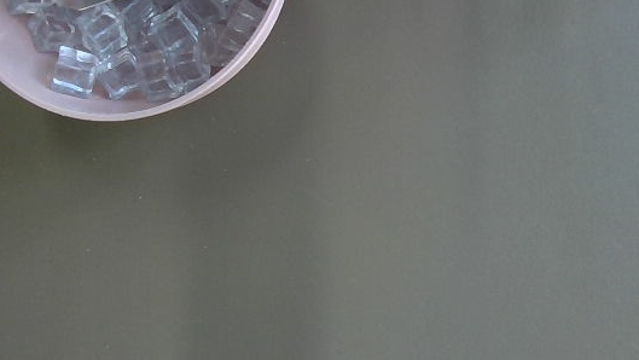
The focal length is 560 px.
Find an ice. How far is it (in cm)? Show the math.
Pixel: (73, 71)
Edge pixels: (69, 93), (80, 50)
Apparent size = √((80 - 69)² + (93 - 50)²) = 44 px
Real size ≈ 2.8 cm
Depth = focal length · real size / apparent size = 560 · 2.8 / 44 = 35.6 cm
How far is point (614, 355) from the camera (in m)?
0.347
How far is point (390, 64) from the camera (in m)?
0.368
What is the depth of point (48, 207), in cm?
40.3
